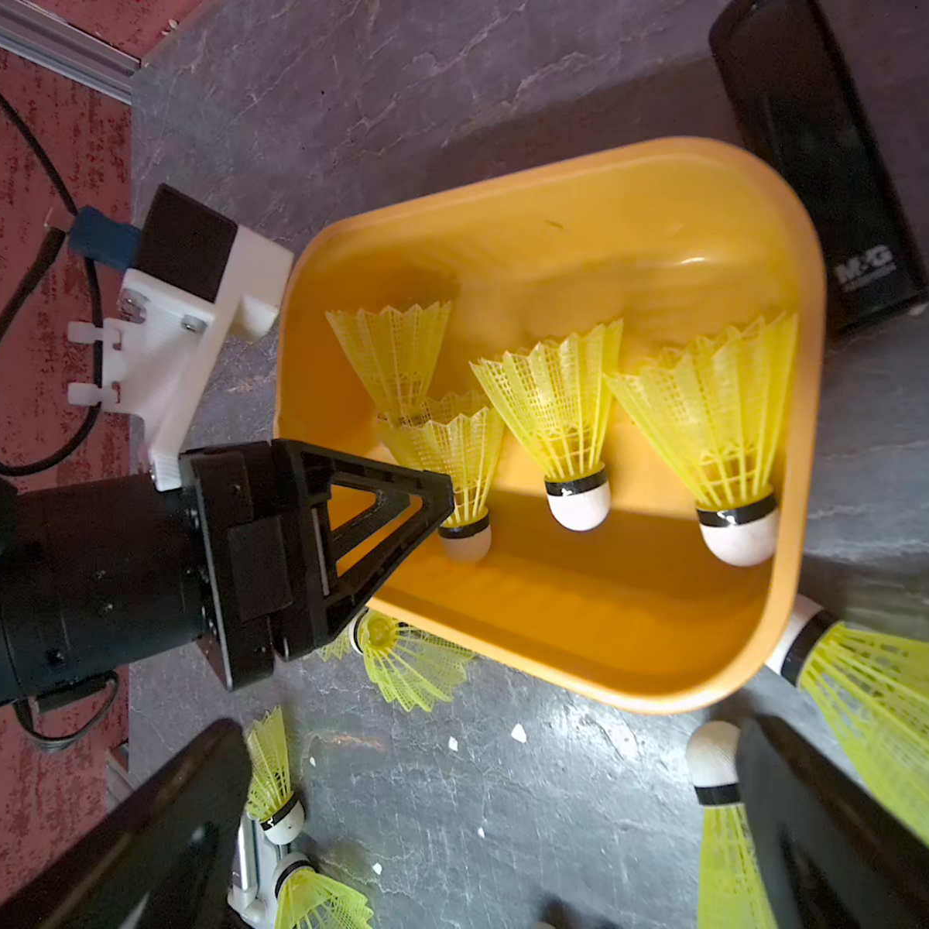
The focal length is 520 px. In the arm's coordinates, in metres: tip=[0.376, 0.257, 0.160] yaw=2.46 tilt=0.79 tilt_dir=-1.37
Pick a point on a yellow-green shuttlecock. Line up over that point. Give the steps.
Yellow-green shuttlecock: pixel (275, 807)
Where the gripper would land: (712, 597)
Gap right in the image ≈ -0.288 m
Gap up in the image ≈ -0.180 m
Image right, in the arm's axes = (cos(yaw), sin(yaw)) = (cos(2.46), sin(2.46)) = (-0.777, 0.630)
Image up, in the arm's axes = (-sin(yaw), cos(yaw)) = (-0.630, -0.777)
Move = gap right * image right + gap up * image up = -0.288 * (-0.777, 0.630) + (-0.180) * (-0.630, -0.777) = (0.337, -0.042) m
New position = tip + move = (0.376, 0.257) + (0.337, -0.042) = (0.713, 0.215) m
Length of the move = sqrt(0.337^2 + (-0.042)^2) = 0.340 m
Lined up before moving (within 0.02 m)? 0.340 >= 0.02, so no
